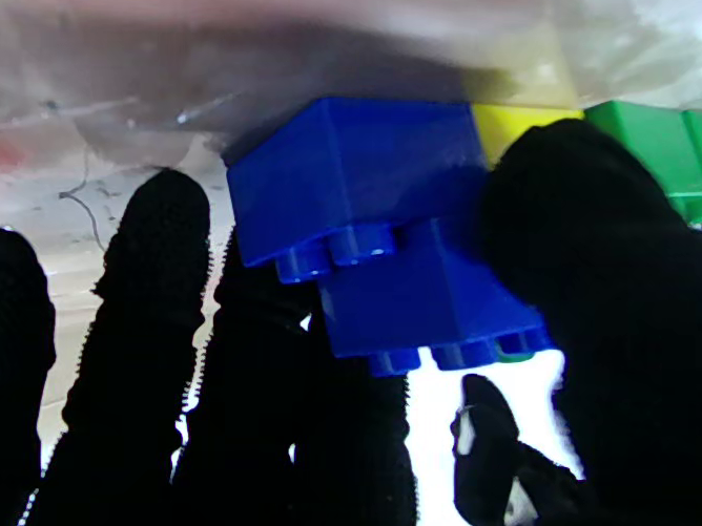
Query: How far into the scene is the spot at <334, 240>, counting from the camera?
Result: 0.082 metres from the camera.
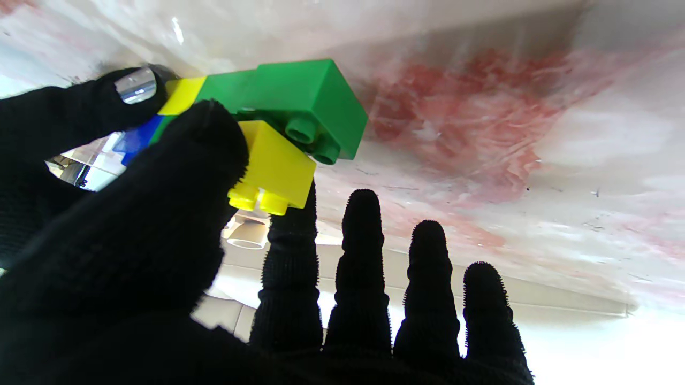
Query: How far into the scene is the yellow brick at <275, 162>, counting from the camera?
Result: 0.102 metres from the camera.
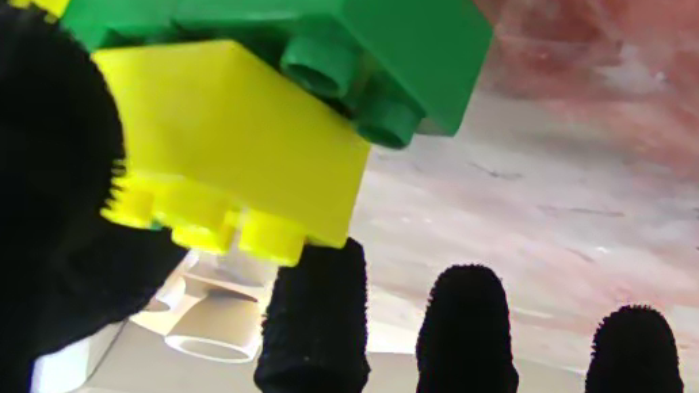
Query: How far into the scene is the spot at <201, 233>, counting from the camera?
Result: 0.105 metres from the camera.
